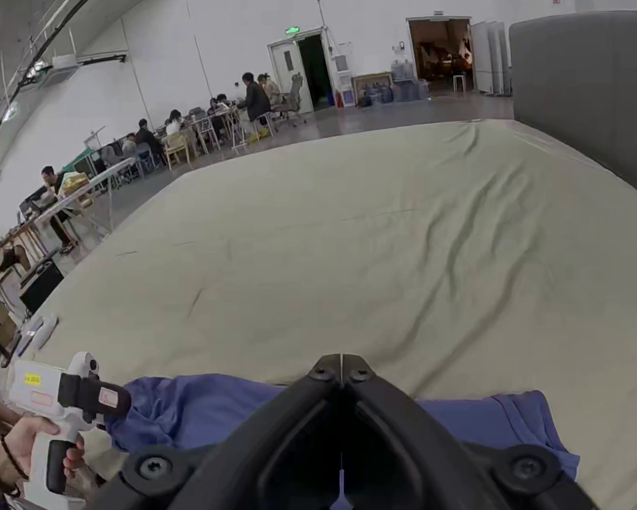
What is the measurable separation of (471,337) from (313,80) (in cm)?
745.1

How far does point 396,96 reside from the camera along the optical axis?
5.21 m

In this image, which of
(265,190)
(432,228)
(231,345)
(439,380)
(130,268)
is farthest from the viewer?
(265,190)

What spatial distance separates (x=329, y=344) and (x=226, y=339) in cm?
16.3

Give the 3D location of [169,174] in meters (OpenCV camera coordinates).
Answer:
(-2.914, -1.494, 4.586)

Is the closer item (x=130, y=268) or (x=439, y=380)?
(x=439, y=380)

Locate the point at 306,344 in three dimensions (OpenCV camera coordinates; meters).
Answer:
(-0.017, 0.120, 0.351)

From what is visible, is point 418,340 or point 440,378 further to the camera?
point 418,340

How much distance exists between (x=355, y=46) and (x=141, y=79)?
6436 mm

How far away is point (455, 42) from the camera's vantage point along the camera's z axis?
5.04m

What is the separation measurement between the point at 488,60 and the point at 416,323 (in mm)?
6912

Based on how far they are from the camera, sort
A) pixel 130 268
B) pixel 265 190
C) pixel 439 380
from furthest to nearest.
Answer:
pixel 265 190, pixel 130 268, pixel 439 380

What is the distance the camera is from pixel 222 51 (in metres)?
5.50

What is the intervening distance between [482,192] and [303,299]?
47.1cm

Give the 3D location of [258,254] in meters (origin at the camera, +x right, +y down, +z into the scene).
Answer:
(-0.126, 0.000, 0.561)

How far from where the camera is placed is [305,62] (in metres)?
5.76

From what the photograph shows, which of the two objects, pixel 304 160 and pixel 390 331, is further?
pixel 304 160

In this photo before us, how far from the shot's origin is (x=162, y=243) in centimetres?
74.8

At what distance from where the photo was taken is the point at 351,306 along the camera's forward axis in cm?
38.5

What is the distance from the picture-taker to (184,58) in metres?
5.62

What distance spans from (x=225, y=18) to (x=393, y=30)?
432.7 cm

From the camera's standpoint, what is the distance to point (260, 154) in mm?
1370

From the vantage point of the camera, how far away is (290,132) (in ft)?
15.35
